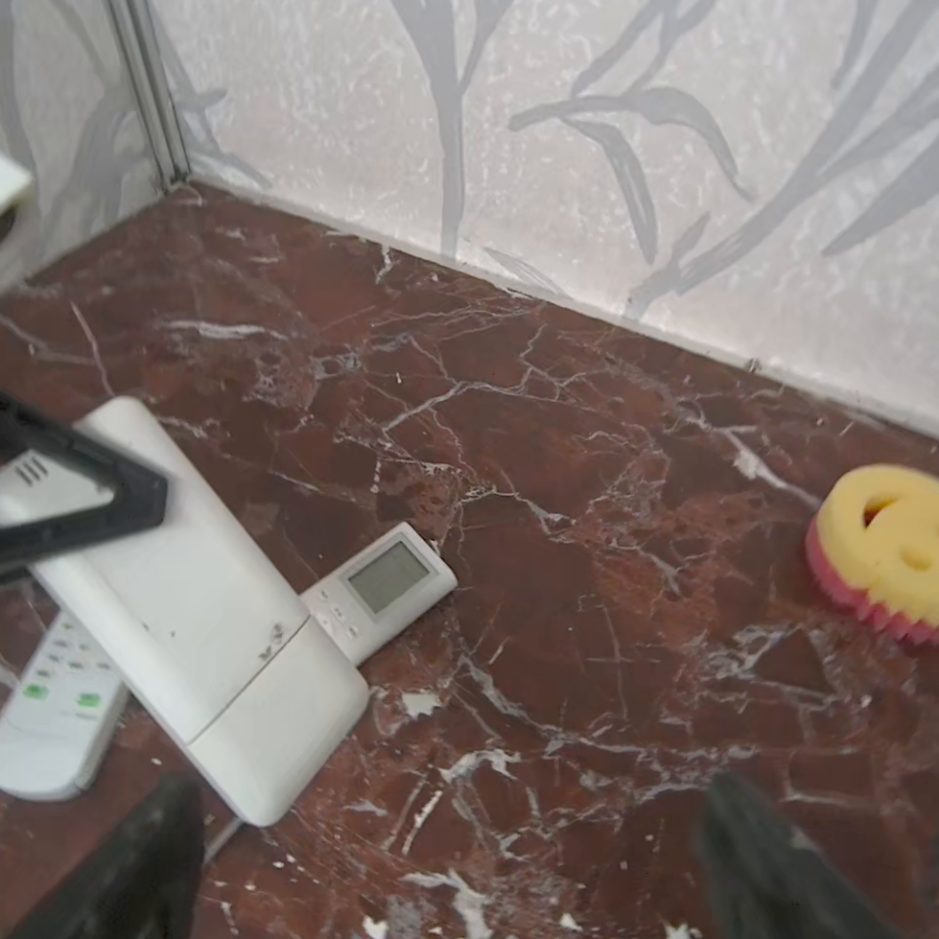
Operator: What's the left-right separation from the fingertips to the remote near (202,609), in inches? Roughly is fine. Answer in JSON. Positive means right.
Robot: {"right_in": -3}
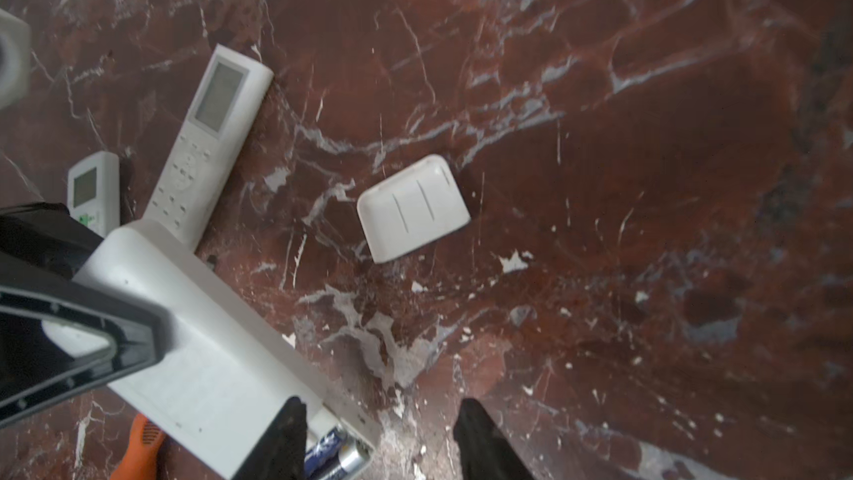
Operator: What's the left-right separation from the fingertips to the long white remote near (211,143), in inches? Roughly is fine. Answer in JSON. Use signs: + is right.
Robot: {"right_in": -4}
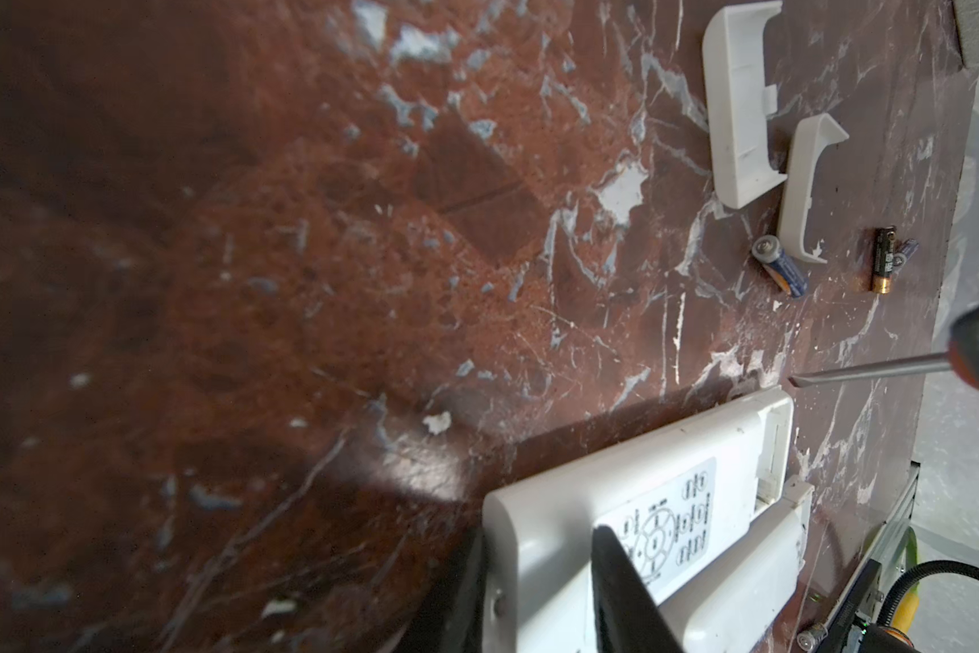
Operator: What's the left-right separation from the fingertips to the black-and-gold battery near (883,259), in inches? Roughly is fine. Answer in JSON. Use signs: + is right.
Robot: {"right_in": 10}
